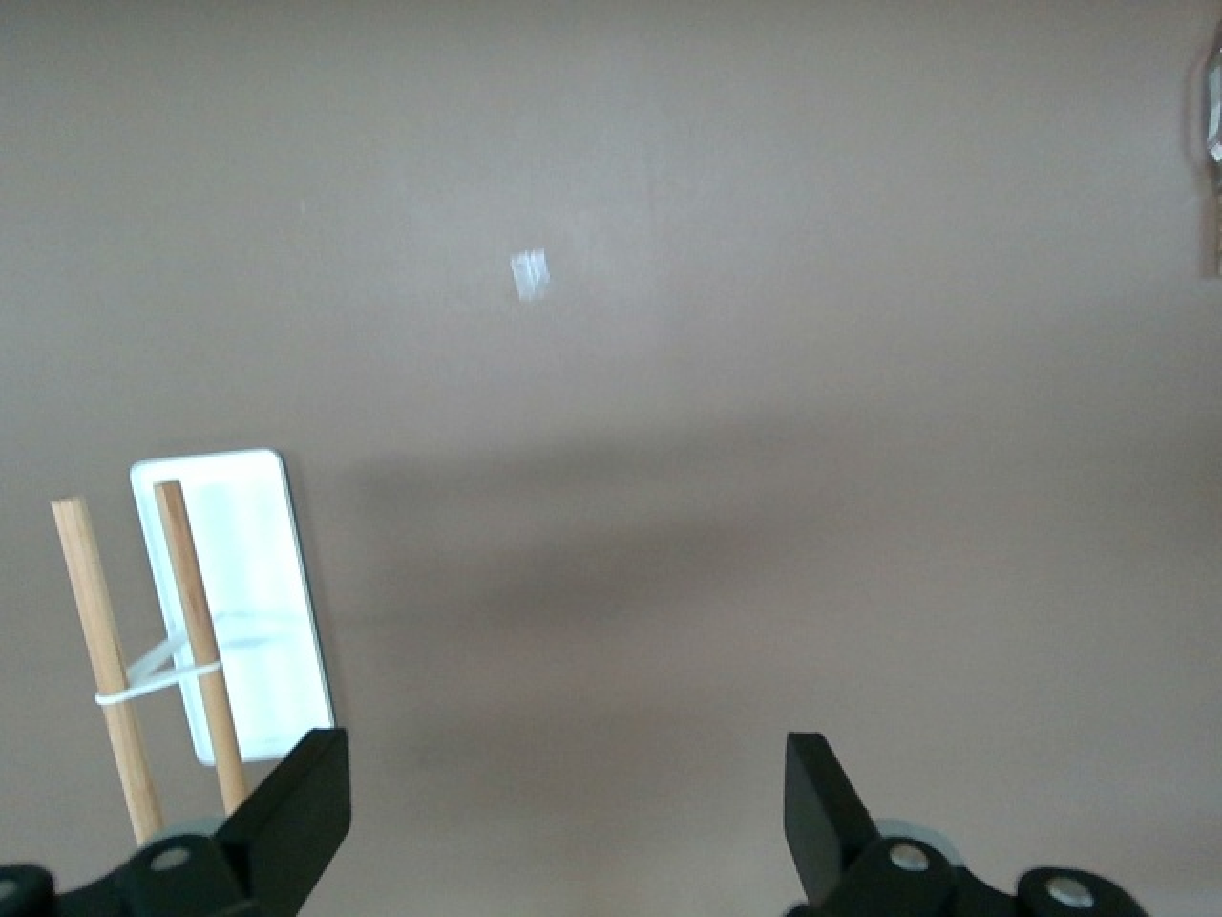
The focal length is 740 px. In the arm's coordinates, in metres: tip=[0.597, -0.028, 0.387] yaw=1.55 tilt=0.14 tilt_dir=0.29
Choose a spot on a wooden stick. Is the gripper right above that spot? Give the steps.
Wooden stick: pixel (69, 511)
Where the gripper would land: (580, 437)
Gap right in the image ≈ -0.281 m
Gap up in the image ≈ -0.010 m
Image right, in the arm's axes = (cos(yaw), sin(yaw)) = (cos(1.55), sin(1.55)) = (0.021, 1.000)
Image up, in the arm's axes = (-sin(yaw), cos(yaw)) = (-1.000, 0.021)
Move = gap right × image right + gap up × image up = -0.281 × (0.021, 1.000) + (-0.010) × (-1.000, 0.021) = (0.004, -0.281) m
New position = tip + move = (0.597, -0.028) + (0.004, -0.281) = (0.601, -0.309) m
Distance to move = √(0.004² + (-0.281)²) = 0.281 m
Lined up (within 0.02 m)? 0.281 ≥ 0.02, so no
